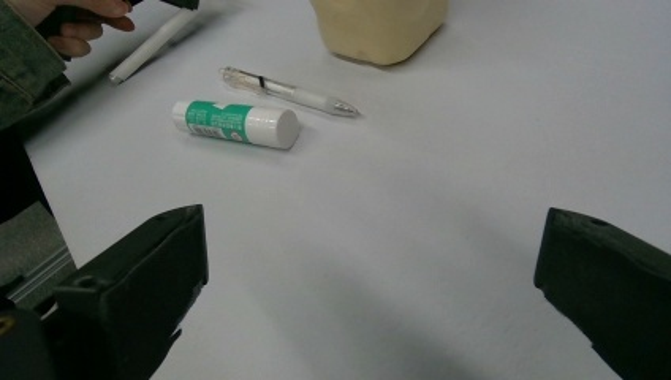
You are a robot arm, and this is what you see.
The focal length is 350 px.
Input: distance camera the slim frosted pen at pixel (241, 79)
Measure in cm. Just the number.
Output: 28.5
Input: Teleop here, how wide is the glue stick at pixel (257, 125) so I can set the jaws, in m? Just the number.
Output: 0.023
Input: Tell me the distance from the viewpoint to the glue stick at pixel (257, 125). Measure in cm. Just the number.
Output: 22.2
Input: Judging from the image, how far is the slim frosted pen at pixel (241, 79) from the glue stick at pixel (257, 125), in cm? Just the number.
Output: 8.5
